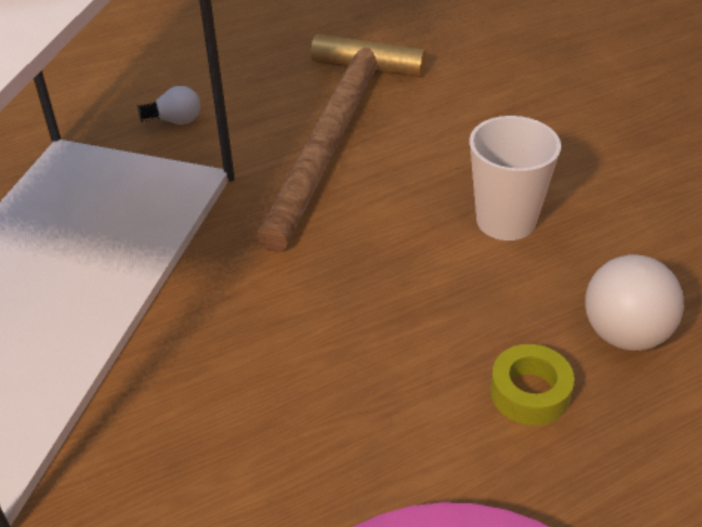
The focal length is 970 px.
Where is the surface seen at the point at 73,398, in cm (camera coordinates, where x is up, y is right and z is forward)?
(-9.0, -18.4, 65.4)

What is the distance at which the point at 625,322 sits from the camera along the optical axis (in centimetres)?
64.3

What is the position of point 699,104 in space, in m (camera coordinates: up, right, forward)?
(0.150, 0.328, 0.897)

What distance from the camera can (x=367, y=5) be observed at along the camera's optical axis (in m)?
1.043

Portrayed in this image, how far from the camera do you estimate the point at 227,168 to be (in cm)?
81.9

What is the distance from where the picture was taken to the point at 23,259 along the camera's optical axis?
2.468 ft

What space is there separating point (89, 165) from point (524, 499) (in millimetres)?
466

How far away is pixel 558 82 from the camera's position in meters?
0.928

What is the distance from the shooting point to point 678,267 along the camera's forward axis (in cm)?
74.2

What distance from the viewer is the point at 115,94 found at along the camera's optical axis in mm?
928

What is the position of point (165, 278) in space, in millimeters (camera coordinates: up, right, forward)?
(-11, -141, 744)

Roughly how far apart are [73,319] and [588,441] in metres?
0.370

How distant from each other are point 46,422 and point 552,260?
1.269 ft

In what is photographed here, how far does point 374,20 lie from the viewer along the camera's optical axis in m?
1.020

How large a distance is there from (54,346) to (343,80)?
367 mm

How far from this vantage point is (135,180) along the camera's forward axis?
0.819 meters
